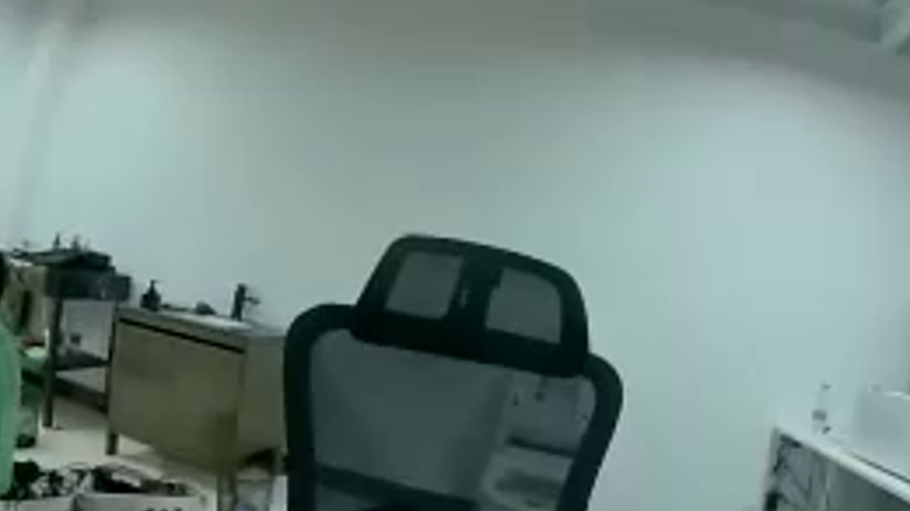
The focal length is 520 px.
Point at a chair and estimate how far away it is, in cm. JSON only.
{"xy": [442, 421], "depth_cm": 73.2}
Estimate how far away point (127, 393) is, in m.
2.145
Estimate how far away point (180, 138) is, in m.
2.489
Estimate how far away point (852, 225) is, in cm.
206.5
